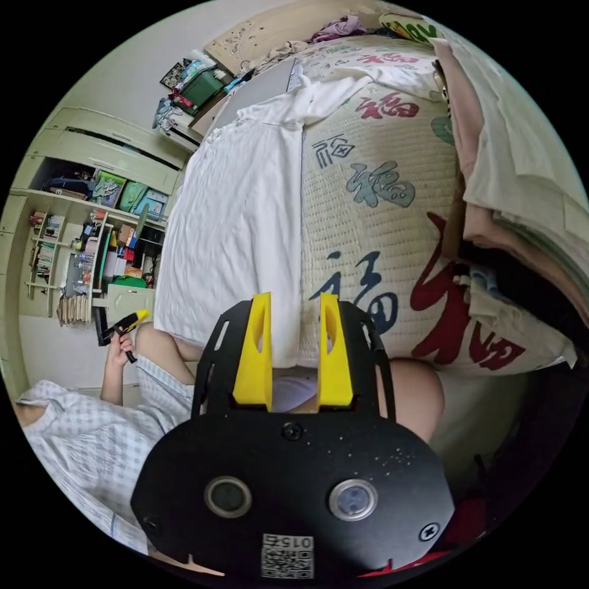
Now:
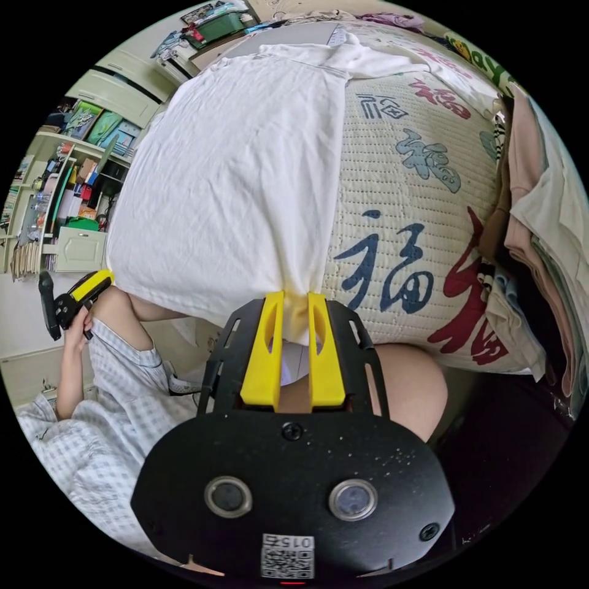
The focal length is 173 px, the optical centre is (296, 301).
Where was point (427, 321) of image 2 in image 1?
[401, 338]
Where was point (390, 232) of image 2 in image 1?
[350, 267]
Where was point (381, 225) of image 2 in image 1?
[342, 263]
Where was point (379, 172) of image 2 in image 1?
[336, 217]
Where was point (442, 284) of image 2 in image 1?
[407, 300]
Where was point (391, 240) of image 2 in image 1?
[351, 274]
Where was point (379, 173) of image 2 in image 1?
[336, 218]
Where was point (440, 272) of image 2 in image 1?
[404, 289]
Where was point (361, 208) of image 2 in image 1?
[325, 253]
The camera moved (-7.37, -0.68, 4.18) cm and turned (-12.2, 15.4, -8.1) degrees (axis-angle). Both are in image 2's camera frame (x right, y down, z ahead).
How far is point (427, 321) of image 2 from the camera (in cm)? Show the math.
In image 1: (401, 338)
Lens distortion: too large to triangulate
Depth by eye ≈ 14.7 cm
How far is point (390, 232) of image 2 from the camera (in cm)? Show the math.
In image 1: (350, 267)
Lens distortion: too large to triangulate
Depth by eye ≈ 14.8 cm
